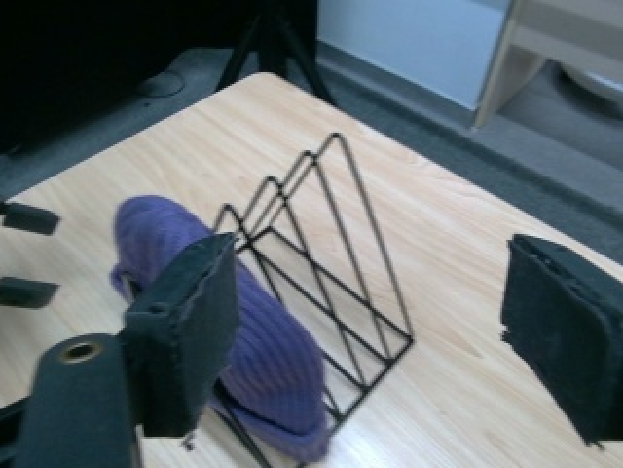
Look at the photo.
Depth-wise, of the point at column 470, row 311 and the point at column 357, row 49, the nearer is the point at column 470, row 311.
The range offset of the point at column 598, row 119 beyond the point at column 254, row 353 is 1.300m.
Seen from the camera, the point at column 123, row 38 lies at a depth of 1.442m.
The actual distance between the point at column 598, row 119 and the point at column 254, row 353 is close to 1.778m.
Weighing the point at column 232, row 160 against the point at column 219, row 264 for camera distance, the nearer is the point at column 219, row 264.
